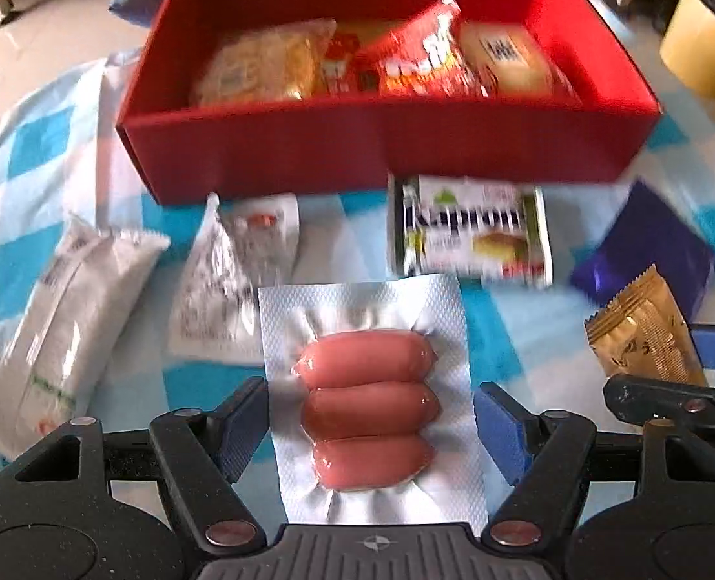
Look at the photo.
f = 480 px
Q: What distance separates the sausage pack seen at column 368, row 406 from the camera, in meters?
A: 0.143
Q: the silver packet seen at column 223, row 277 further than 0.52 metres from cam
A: no
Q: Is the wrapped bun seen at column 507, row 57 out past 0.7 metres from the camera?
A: no
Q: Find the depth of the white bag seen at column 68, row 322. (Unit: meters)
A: 0.207
